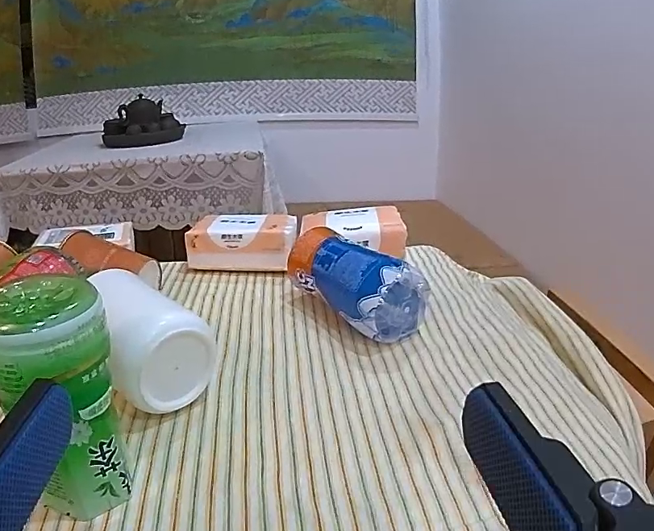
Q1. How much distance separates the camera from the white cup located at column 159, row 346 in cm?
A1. 28.1 cm

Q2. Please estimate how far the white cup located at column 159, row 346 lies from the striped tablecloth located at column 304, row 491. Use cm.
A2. 12.0 cm

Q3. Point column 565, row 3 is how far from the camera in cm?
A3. 99.8 cm

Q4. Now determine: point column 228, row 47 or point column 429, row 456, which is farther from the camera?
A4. Point column 228, row 47

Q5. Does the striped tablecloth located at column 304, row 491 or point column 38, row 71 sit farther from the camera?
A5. Point column 38, row 71

